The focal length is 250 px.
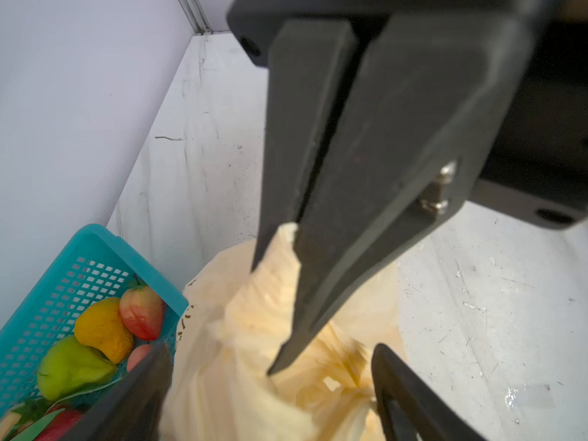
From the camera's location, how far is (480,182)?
78mm

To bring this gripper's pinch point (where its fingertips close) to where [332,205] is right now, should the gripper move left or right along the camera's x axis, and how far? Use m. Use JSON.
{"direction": "right", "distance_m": 0.017}

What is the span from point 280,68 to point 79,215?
1.695ft

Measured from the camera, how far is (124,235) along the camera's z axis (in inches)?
16.60

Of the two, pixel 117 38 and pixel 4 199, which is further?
pixel 117 38

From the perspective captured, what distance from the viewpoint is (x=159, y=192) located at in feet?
1.44

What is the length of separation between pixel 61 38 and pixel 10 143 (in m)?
0.17

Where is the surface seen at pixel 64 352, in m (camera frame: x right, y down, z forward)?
(-0.306, 0.165, 0.304)

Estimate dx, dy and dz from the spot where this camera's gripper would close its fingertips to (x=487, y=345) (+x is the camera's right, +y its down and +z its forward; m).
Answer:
(0.217, 0.077, 0.196)

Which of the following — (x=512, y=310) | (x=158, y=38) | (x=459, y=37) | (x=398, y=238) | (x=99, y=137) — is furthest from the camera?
(x=158, y=38)

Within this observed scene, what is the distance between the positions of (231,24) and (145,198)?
453mm

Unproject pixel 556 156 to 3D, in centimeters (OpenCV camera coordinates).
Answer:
(6.2, -1.4, 6.4)

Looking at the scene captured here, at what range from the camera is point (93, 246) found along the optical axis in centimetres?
32.0

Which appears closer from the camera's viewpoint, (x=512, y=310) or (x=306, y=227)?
(x=306, y=227)

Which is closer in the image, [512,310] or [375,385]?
[375,385]

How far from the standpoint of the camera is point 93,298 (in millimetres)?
346

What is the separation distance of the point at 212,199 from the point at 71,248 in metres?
0.20

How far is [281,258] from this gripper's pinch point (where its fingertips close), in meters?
0.06

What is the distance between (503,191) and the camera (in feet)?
0.25

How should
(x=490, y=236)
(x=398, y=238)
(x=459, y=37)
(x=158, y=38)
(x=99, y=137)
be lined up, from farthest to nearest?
(x=158, y=38)
(x=99, y=137)
(x=490, y=236)
(x=398, y=238)
(x=459, y=37)

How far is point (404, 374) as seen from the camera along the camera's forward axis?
80 millimetres

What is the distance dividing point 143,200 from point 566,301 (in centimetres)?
60.1

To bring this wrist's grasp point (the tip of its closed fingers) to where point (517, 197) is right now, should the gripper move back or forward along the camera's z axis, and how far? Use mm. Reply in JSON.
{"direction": "back", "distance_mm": 20}

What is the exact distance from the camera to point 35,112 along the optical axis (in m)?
0.33

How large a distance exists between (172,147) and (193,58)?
232mm

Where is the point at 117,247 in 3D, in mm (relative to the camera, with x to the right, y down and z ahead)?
(-221, 31, 290)

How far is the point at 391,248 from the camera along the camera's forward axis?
80mm
